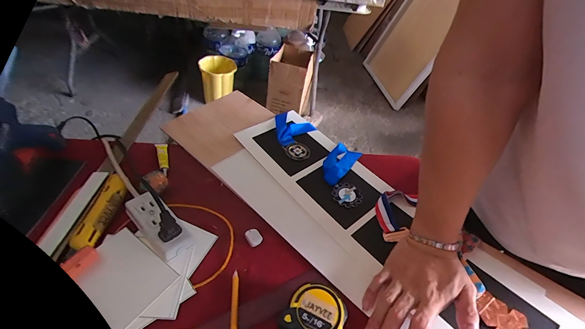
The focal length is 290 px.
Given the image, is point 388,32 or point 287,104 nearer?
point 287,104

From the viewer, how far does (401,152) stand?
5.671 ft

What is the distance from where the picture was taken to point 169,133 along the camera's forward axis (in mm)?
537

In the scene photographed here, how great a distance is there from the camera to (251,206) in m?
0.469

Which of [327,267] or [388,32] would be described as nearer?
[327,267]

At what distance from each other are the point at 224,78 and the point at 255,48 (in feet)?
1.276

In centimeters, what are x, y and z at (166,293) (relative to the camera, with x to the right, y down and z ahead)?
(-15.1, 15.4, 35.1)

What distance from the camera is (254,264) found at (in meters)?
0.399

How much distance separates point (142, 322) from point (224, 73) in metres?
1.563

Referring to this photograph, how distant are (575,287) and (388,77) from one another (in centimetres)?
201.1

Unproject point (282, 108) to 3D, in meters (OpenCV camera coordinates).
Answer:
(-0.059, -0.334, 1.755)

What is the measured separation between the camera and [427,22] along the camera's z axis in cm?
204.1

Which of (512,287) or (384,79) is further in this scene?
(384,79)

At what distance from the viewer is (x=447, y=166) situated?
304 mm

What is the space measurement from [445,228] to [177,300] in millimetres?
342

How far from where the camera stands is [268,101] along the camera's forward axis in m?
1.707

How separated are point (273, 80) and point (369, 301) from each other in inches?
56.40

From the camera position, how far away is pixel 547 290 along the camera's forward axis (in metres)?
0.390

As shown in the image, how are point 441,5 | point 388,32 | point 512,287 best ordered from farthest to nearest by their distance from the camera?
point 388,32 > point 441,5 > point 512,287

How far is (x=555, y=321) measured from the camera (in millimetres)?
362

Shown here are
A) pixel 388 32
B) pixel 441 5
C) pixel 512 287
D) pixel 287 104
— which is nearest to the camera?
pixel 512 287

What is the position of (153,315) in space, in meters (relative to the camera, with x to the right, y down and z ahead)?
(-0.160, 0.174, 0.336)

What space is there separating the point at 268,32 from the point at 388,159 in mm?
1686
